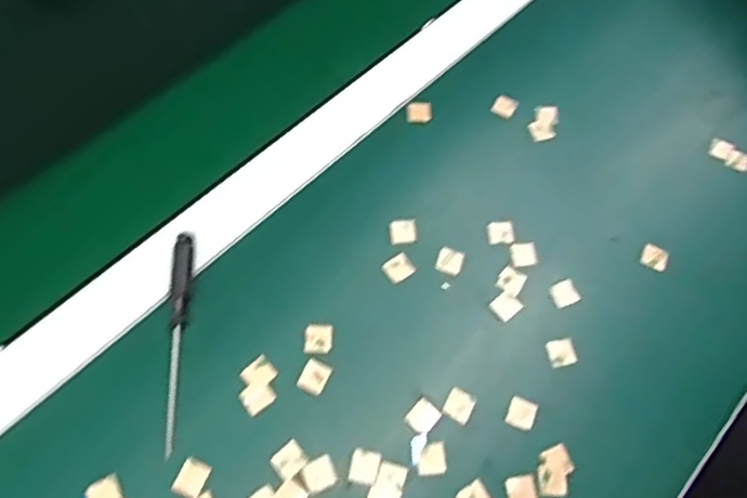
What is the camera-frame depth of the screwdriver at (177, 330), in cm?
41.6
